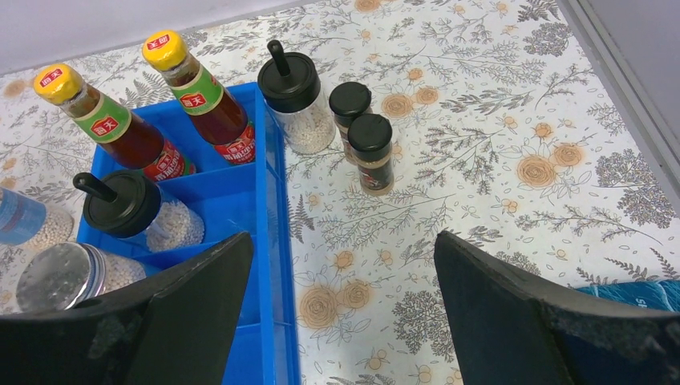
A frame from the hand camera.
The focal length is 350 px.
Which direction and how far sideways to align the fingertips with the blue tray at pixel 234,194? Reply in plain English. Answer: The left-right offset of the blue tray with respect to the end effector is 13.3 centimetres left.
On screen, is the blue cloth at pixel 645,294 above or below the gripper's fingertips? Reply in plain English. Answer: The blue cloth at pixel 645,294 appears below the gripper's fingertips in the image.
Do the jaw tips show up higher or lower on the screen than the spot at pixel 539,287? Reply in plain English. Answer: In the image, the jaw tips appear higher than the spot at pixel 539,287.
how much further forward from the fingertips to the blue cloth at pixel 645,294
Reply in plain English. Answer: The forward offset of the blue cloth from the gripper's fingertips along the approach axis is 4.8 centimetres.
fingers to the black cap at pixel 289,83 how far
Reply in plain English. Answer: Distance from the claw tips to the black cap at pixel 289,83 is estimated at 24.1 centimetres.
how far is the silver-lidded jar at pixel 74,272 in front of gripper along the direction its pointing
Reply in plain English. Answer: Along where the gripper points, the separation between its tips and the silver-lidded jar at pixel 74,272 is 3.3 centimetres.
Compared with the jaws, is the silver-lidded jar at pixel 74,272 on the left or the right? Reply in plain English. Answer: The side of the gripper that the silver-lidded jar at pixel 74,272 is on is the left.
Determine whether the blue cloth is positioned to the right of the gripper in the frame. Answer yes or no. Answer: Yes.
